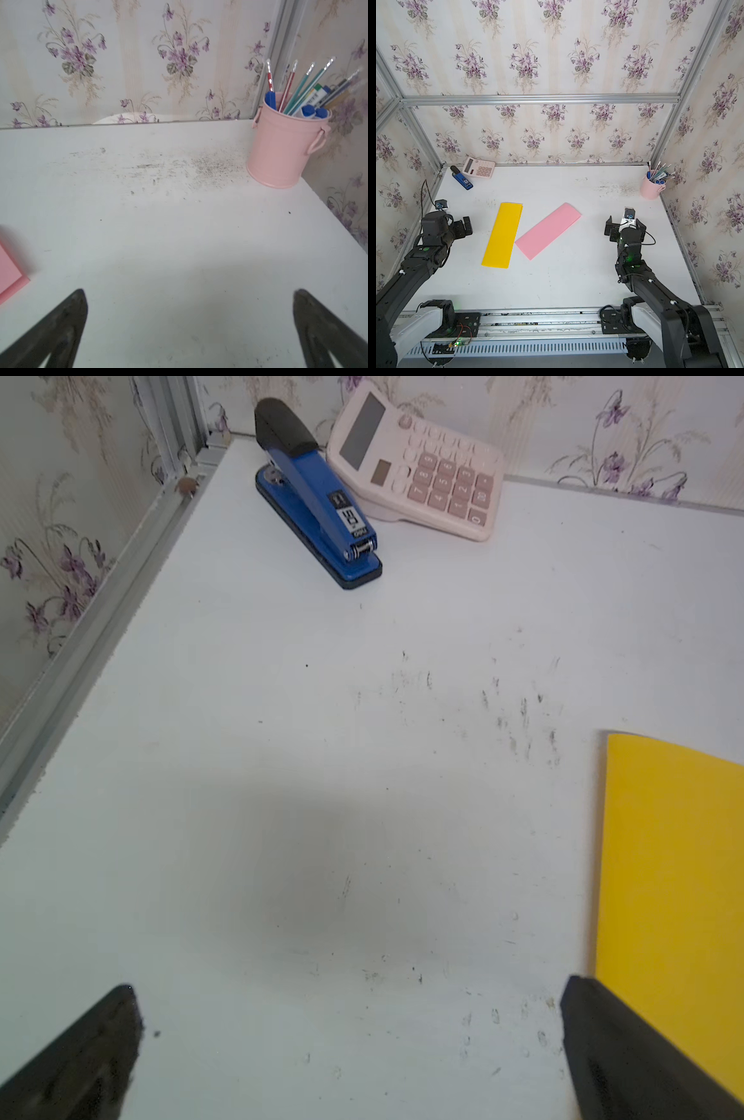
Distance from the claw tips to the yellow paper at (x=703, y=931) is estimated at 8.6 in.
